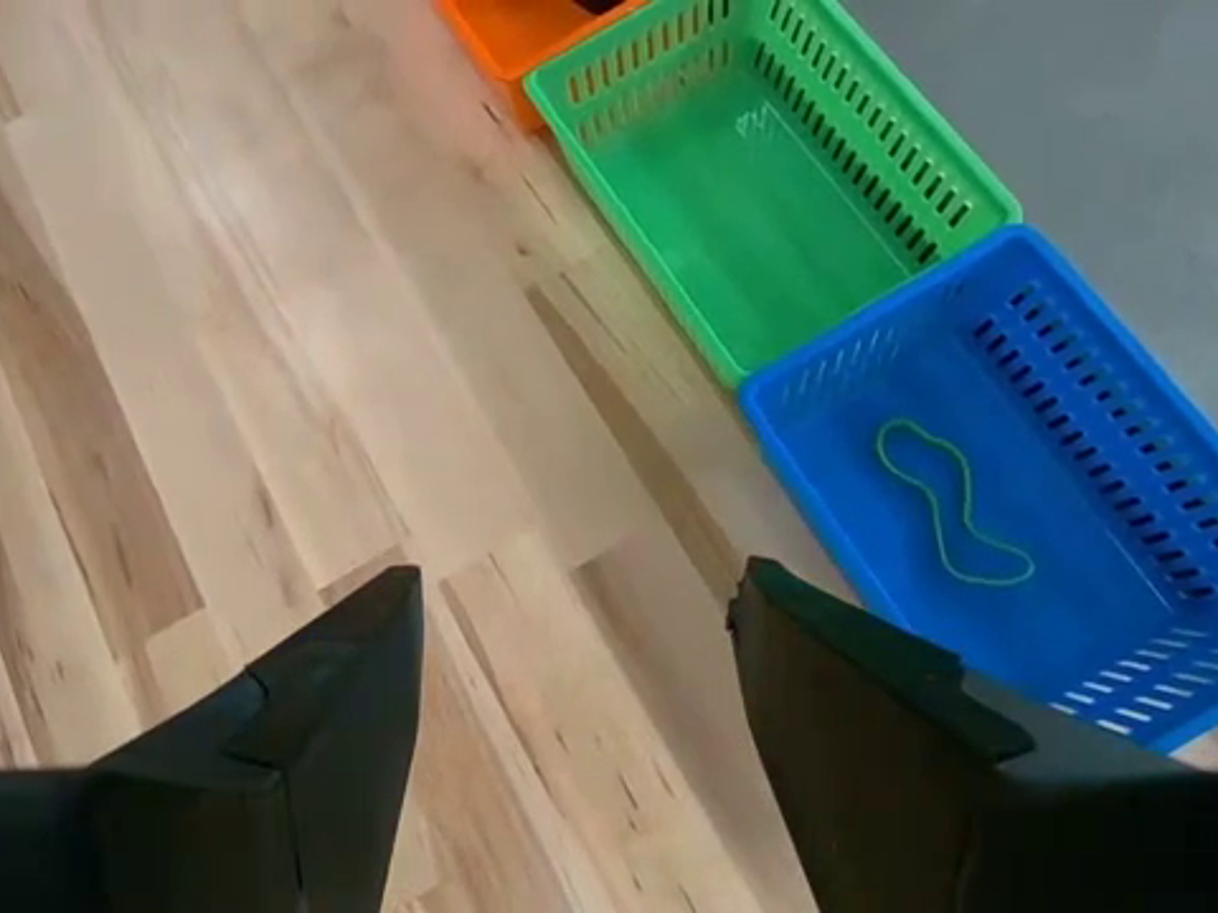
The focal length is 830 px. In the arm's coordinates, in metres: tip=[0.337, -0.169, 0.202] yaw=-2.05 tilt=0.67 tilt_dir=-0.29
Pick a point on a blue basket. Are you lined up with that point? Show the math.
Blue basket: at (1145, 635)
Spot straight below the gripper: (623, 672)
Error right in the image ≈ 0.178 m
Error up in the image ≈ 0.011 m
Image right, in the arm's axes = (cos(yaw), sin(yaw)) = (cos(-2.05), sin(-2.05)) = (-0.461, -0.887)
Image up, in the arm's axes = (-sin(yaw), cos(yaw)) = (0.887, -0.461)
Move = error right · image right + error up · image up = 0.178 · (-0.461, -0.887) + 0.011 · (0.887, -0.461) = (-0.072, -0.163) m
New position = tip + move = (0.337, -0.169) + (-0.072, -0.163) = (0.265, -0.332) m
Length of the move = √((-0.072)² + (-0.163)²) = 0.178 m
Lined up (within 0.02 m)? 0.178 ≥ 0.02, so no
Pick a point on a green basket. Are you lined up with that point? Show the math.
Green basket: at (785, 181)
Spot straight below the gripper: (623, 672)
Error right in the image ≈ 0.074 m
Error up in the image ≈ 0.198 m
Image right, in the arm's axes = (cos(yaw), sin(yaw)) = (cos(-2.05), sin(-2.05)) = (-0.461, -0.887)
Image up, in the arm's axes = (-sin(yaw), cos(yaw)) = (0.887, -0.461)
Move = error right · image right + error up · image up = 0.074 · (-0.461, -0.887) + 0.198 · (0.887, -0.461) = (0.142, -0.157) m
New position = tip + move = (0.337, -0.169) + (0.142, -0.157) = (0.479, -0.326) m
Length of the move = √(0.142² + (-0.157)²) = 0.212 m
Lined up (within 0.02 m)? 0.212 ≥ 0.02, so no
